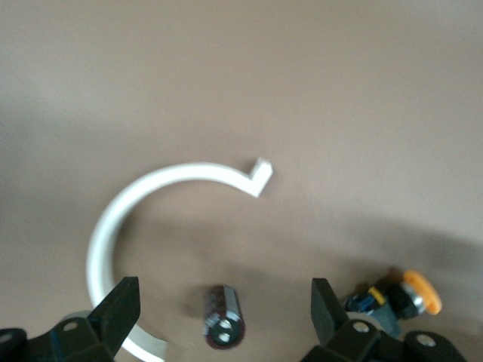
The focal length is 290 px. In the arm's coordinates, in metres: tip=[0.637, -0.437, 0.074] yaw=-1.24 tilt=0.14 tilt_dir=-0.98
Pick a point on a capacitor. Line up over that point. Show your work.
Capacitor: at (223, 317)
Going straight down, the gripper lands at: (218, 255)
Offset right in the picture ≈ 0.000 m
Offset up in the picture ≈ -0.031 m
Picture right, in the arm's axes = (cos(yaw), sin(yaw)) = (cos(-1.24), sin(-1.24)) = (0.325, -0.946)
Picture up, in the arm's axes = (-sin(yaw), cos(yaw)) = (0.946, 0.325)
Move = offset right · picture right + offset up · picture up = 0.000 · (0.325, -0.946) + (-0.031) · (0.946, 0.325) = (-0.029, -0.010) m
New position = tip + move = (0.637, -0.437) + (-0.029, -0.010) = (0.608, -0.447) m
Distance to move = √((-0.029)² + (-0.010)²) = 0.031 m
Already lined up (within 0.02 m)? 0.031 ≥ 0.02, so no
